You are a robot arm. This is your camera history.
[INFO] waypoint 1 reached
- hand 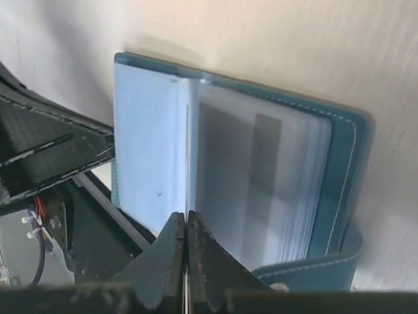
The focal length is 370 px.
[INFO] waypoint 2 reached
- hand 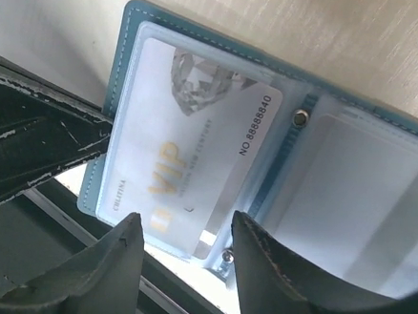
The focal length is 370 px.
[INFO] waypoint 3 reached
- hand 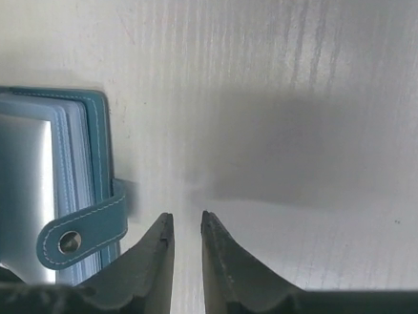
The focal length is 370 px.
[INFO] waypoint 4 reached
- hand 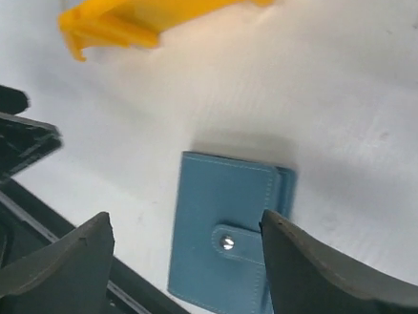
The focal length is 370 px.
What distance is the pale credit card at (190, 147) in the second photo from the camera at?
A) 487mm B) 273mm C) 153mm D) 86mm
C
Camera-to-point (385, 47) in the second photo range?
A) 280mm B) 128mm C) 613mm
B
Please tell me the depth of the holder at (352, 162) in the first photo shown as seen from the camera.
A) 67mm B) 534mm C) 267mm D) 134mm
D
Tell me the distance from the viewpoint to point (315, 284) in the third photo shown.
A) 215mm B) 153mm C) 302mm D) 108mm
B
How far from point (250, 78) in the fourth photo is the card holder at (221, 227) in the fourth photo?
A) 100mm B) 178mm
A
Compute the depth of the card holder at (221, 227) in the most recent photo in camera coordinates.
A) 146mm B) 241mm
B
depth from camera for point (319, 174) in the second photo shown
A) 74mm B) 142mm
B
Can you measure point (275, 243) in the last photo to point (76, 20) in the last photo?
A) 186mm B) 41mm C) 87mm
A
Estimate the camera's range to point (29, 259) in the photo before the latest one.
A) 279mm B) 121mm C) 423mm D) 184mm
D
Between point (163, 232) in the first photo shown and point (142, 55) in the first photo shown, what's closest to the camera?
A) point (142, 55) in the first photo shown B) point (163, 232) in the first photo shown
B
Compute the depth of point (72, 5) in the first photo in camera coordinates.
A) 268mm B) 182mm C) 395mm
A
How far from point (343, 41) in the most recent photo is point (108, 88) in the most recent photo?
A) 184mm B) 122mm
A
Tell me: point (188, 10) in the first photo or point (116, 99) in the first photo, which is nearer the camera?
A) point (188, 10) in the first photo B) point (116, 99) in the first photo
A
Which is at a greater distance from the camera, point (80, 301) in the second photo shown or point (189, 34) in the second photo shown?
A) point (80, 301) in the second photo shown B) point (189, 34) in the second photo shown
B
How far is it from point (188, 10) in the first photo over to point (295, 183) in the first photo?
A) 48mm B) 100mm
B
